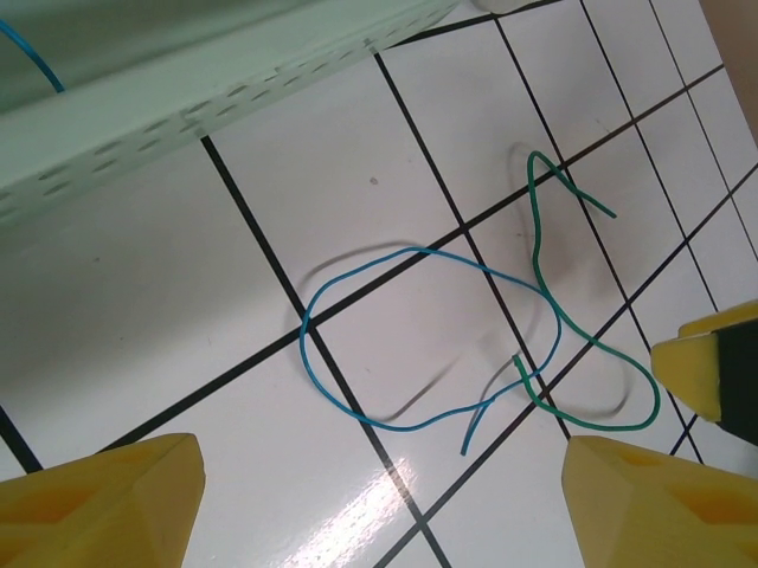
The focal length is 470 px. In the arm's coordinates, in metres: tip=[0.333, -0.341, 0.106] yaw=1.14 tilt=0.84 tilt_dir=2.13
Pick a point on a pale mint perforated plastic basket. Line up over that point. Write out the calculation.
Pale mint perforated plastic basket: pixel (156, 73)
Going straight down, the gripper lands at: (248, 425)
Error right in the picture ≈ -0.047 m
Error up in the picture ≈ 0.076 m
Picture right, in the arm's axes = (cos(yaw), sin(yaw)) = (cos(1.14), sin(1.14)) = (0.418, 0.909)
Picture up, in the arm's axes = (-sin(yaw), cos(yaw)) = (-0.909, 0.418)
Move = error right × picture right + error up × picture up = -0.047 × (0.418, 0.909) + 0.076 × (-0.909, 0.418) = (-0.089, -0.011) m
Target = tip + move = (0.333, -0.341) + (-0.089, -0.011) = (0.244, -0.352) m
Length of the move = √((-0.089)² + (-0.011)²) = 0.090 m
Lined up already (within 0.02 m)? 0.090 ≥ 0.02, so no
